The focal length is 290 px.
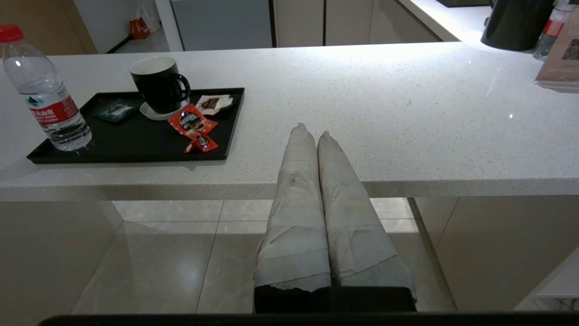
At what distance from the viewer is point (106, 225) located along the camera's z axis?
1376mm

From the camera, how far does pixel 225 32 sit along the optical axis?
2005 millimetres

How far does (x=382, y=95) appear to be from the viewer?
0.648m

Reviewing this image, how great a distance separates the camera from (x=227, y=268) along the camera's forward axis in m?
1.285

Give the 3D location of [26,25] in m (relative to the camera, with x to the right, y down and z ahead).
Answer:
(-1.992, -1.046, 2.187)

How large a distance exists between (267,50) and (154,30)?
4.229m

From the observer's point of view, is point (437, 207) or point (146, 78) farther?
point (437, 207)

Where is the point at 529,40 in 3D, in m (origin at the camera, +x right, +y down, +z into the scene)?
(0.677, -0.350, 0.814)

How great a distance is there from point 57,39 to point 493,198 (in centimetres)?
329.0

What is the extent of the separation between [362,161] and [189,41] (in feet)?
6.417

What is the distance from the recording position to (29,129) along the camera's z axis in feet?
1.975

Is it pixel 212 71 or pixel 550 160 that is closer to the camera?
pixel 550 160

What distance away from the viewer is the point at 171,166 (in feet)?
1.618

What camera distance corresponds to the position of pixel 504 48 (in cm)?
84.5

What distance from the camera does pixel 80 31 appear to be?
2754 mm

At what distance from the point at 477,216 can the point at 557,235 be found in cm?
27.6
